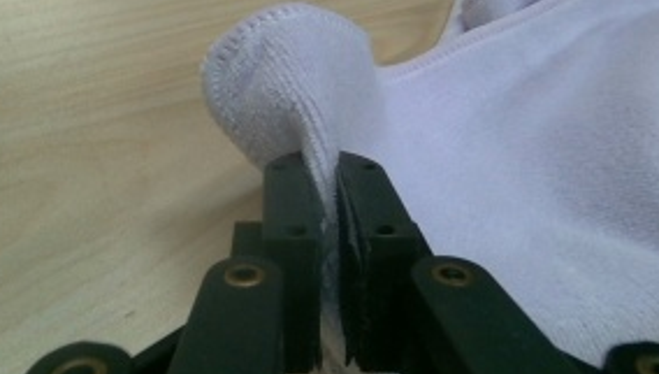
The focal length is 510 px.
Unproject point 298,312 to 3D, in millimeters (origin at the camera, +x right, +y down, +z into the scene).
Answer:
(-5, 20, 80)

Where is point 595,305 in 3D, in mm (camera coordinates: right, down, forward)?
(76, 34, 157)

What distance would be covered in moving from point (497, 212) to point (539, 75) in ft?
0.222

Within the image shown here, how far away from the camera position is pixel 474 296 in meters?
0.068

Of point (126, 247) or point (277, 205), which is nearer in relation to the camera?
point (277, 205)

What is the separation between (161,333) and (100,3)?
0.122 m

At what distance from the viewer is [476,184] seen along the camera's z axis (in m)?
0.182

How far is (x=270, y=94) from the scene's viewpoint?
0.108m

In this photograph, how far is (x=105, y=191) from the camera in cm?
13.9

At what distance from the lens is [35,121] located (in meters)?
0.140

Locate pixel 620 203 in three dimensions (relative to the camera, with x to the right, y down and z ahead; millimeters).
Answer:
(96, 5, 179)

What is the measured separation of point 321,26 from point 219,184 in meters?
0.061

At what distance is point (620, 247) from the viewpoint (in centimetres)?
17.6

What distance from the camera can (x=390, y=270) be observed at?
0.078 meters

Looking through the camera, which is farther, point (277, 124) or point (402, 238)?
point (277, 124)

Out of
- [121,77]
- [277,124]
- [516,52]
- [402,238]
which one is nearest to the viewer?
[402,238]

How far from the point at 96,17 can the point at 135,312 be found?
0.108 meters

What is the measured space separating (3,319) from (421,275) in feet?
0.328

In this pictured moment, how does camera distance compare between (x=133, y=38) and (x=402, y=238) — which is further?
(x=133, y=38)

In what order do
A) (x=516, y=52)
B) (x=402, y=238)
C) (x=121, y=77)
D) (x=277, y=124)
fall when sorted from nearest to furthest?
(x=402, y=238) < (x=277, y=124) < (x=121, y=77) < (x=516, y=52)

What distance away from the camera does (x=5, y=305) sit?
0.114 meters

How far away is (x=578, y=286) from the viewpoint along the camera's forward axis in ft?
0.535

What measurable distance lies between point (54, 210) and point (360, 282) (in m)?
0.095
